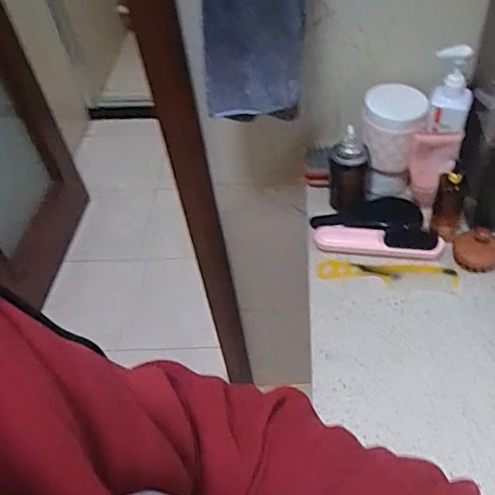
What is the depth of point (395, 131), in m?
0.781
